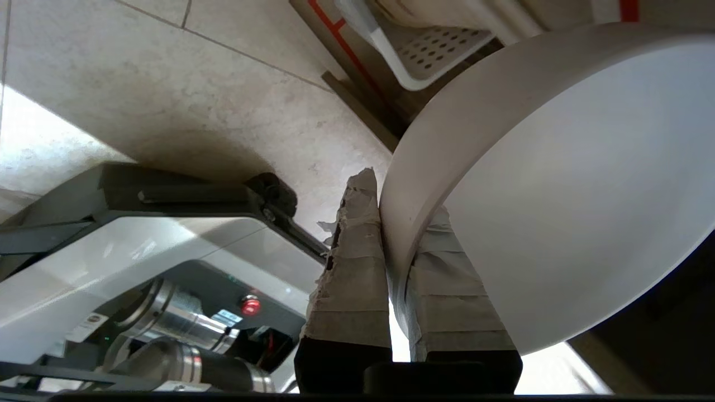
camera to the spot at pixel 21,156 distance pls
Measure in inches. approximately 19.9 in
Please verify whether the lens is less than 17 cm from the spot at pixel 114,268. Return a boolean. false
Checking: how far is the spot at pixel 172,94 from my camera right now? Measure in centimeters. approximately 54.5 cm
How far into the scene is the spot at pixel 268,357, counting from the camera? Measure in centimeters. approximately 65.8 cm
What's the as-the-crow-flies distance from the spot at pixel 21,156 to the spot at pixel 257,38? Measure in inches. approximately 14.6 in
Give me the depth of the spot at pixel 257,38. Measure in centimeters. approximately 54.3 cm
